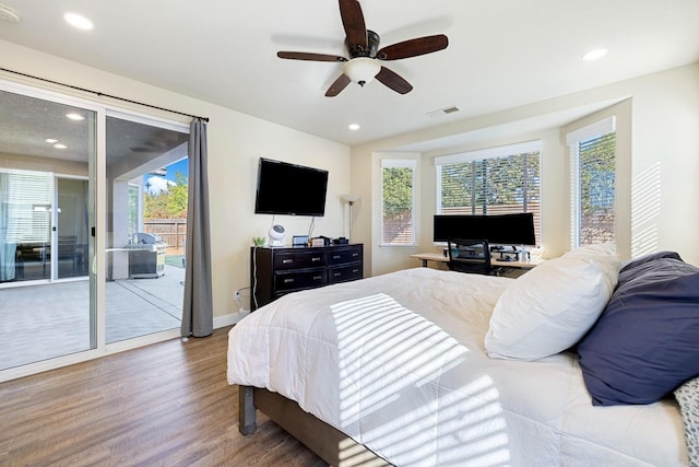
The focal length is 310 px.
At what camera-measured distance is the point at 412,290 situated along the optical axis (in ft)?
6.50

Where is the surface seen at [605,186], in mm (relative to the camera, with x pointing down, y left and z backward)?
(-515, -2806, -3342)

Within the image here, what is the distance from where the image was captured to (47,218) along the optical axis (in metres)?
2.80

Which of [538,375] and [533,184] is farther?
[533,184]

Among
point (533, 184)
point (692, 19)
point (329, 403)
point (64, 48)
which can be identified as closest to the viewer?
point (329, 403)

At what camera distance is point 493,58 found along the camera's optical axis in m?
2.55

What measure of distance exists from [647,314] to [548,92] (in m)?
3.14

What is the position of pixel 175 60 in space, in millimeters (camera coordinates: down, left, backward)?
(-1473, 1487, -2604)

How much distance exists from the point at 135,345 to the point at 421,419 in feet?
10.2

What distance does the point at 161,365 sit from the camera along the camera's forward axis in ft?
8.56

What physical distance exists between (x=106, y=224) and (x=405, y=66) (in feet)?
10.3

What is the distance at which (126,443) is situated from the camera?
1.67m

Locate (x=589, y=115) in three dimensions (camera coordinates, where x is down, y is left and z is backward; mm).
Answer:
(-1312, -2666, -3393)

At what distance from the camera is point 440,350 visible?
1092mm

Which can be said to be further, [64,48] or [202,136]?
[202,136]

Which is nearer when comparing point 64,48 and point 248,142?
point 64,48

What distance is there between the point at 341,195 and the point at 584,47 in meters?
3.48

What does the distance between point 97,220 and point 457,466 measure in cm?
337

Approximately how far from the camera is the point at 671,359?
762mm

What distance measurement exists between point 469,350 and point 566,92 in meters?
3.35

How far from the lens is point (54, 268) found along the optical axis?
290cm

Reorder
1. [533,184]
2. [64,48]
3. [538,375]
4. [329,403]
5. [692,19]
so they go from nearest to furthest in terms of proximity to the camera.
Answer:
[538,375] < [329,403] < [692,19] < [64,48] < [533,184]

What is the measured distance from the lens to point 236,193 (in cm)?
378
